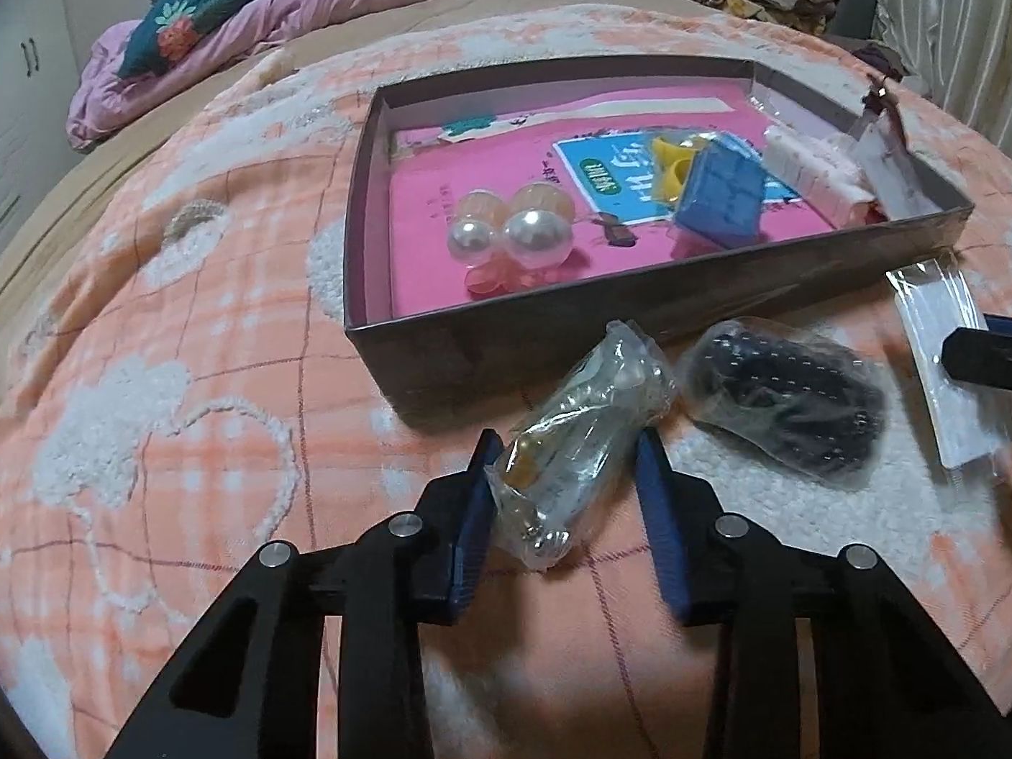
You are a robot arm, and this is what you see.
[request] If this photo were turned upside down, which would then appear lower in it: the small packet located at (568, 450) or the pearl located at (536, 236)?
[reply] the pearl
[request] A scanner reads this picture one horizontal line at a time, beginning with the top line. Which of the pearl or the small packet located at (568, 450) does it reach first?
[reply] the pearl
